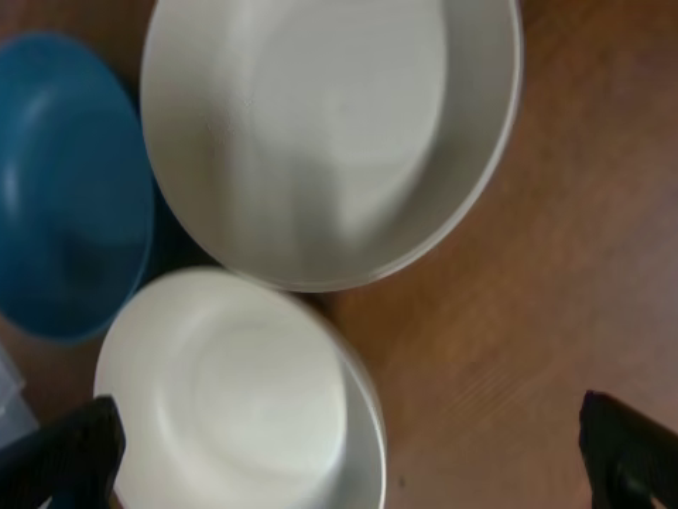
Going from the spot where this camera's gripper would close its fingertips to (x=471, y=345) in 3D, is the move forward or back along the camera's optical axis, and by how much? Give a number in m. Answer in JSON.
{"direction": "forward", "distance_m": 0.155}

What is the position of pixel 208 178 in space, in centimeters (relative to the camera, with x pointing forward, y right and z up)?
(28.3, -8.0, 4.7)

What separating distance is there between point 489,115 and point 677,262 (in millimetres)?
110

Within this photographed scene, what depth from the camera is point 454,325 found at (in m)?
0.252

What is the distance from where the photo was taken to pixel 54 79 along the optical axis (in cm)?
32.5

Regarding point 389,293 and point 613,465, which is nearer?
point 613,465

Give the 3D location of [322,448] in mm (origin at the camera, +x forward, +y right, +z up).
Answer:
(294, -10, -124)

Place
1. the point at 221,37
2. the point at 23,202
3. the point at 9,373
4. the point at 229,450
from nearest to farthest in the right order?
the point at 221,37 < the point at 229,450 < the point at 23,202 < the point at 9,373

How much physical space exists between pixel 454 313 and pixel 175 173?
176mm

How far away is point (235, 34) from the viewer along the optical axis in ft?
0.899

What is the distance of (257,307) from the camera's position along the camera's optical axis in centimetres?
30.1

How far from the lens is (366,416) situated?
273mm

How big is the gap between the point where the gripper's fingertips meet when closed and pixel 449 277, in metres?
0.168

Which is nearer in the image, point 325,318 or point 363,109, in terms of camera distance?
point 363,109

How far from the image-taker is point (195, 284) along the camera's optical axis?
275mm

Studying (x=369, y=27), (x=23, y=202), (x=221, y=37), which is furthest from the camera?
(x=23, y=202)

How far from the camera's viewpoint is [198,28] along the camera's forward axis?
26.2cm

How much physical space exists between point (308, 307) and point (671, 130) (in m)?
0.204

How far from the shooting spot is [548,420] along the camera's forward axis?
238mm

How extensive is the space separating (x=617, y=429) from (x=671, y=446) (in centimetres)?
1.2

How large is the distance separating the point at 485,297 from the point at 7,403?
0.429 meters

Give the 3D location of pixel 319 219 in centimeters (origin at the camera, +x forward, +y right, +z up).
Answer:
(27.7, -1.1, 2.1)

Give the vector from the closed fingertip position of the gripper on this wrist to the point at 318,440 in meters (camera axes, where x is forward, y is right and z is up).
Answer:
(0.199, -0.013, -0.085)

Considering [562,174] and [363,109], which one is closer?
[562,174]

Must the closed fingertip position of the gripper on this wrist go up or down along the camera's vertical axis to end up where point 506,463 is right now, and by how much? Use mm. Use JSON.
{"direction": "down", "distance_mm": 79}

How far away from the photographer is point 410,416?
268mm

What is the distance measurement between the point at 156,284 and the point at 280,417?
0.391 ft
